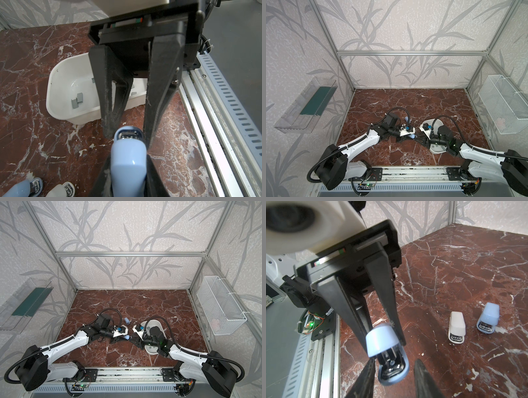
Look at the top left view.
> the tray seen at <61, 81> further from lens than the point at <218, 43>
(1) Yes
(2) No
2
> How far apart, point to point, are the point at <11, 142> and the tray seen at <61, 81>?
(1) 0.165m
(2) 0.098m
1
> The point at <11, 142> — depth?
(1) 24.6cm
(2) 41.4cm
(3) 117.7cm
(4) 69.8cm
1
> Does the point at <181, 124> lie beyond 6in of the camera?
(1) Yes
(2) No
1
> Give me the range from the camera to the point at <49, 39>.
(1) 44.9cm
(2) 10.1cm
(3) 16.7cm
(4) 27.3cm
1
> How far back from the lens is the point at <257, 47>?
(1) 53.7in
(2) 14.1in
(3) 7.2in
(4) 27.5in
2
